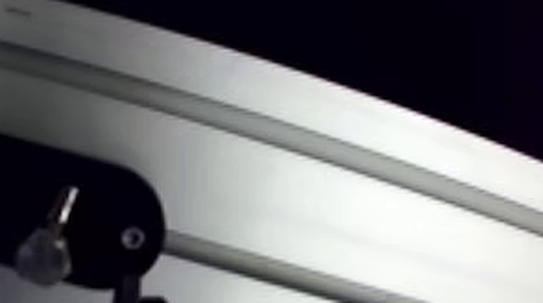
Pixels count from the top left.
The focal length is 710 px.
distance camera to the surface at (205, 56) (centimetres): 25.3
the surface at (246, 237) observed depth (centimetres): 26.2
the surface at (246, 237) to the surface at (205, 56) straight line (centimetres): 6.8
